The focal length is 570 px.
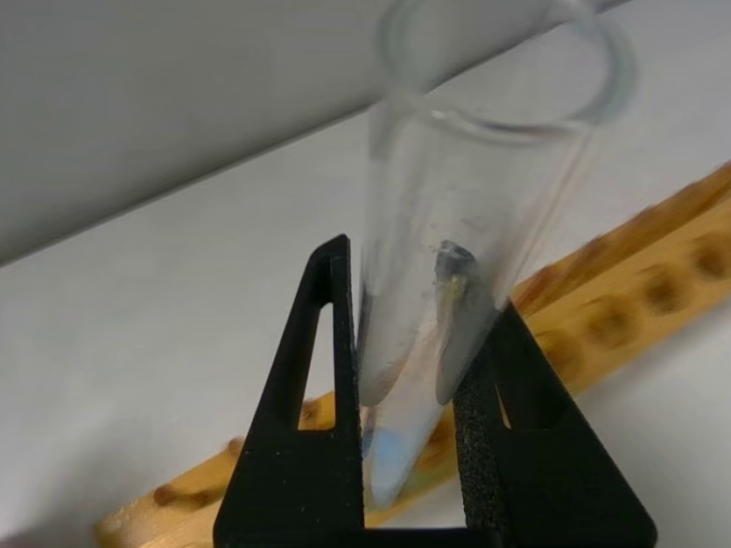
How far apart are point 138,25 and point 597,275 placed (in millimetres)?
230

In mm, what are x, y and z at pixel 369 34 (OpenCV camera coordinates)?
(2, -142, 334)

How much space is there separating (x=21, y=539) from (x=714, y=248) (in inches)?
13.25

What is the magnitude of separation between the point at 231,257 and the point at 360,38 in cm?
14.9

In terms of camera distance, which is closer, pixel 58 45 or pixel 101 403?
pixel 58 45

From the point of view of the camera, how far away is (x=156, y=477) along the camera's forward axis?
0.889 feet

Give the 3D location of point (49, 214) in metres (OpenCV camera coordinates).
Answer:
(-0.179, -0.033, 0.313)

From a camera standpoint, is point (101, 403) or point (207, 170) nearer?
point (101, 403)

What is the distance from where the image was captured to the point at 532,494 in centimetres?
7.1

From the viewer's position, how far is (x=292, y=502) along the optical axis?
7.1 centimetres

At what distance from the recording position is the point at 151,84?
0.279 m

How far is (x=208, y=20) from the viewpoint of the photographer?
267 millimetres

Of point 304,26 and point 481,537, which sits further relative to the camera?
point 304,26

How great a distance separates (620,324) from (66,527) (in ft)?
0.867

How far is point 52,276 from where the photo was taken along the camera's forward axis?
31.1 centimetres

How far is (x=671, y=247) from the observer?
9.48 inches

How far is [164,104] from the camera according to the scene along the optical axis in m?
0.295

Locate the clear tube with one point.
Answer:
(459, 227)
